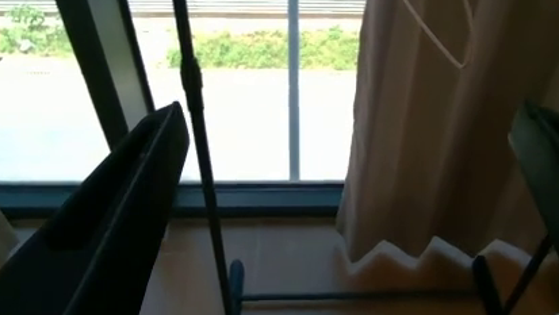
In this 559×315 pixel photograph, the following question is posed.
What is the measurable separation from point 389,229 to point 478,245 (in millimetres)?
281

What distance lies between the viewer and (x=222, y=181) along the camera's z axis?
1605mm

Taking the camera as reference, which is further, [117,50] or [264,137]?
[264,137]

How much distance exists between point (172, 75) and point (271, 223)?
606 millimetres

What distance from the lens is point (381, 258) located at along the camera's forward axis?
4.742ft

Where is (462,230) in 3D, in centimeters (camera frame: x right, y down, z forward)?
(56.6, 22.7, 134.5)

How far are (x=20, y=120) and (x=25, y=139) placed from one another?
84 mm

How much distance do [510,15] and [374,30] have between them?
0.932 ft

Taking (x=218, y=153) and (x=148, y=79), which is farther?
(x=218, y=153)

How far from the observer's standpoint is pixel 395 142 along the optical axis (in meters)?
1.106

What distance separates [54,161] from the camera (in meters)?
1.551

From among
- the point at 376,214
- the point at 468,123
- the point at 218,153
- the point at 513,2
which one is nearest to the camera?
the point at 513,2

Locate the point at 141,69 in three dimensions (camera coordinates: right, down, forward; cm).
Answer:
(-38.1, -24.6, 125.9)

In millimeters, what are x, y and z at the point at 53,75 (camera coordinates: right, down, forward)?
(-631, -233, 1290)

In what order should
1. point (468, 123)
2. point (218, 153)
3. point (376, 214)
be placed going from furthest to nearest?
point (218, 153) > point (376, 214) > point (468, 123)

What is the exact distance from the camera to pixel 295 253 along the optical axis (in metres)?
1.474

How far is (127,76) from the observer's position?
117.5 cm

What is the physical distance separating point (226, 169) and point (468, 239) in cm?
82.8

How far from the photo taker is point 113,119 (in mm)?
1172

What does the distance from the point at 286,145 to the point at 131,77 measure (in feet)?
1.703

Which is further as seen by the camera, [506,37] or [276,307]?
[276,307]

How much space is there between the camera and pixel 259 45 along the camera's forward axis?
1205mm

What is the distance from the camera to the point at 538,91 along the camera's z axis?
3.090ft
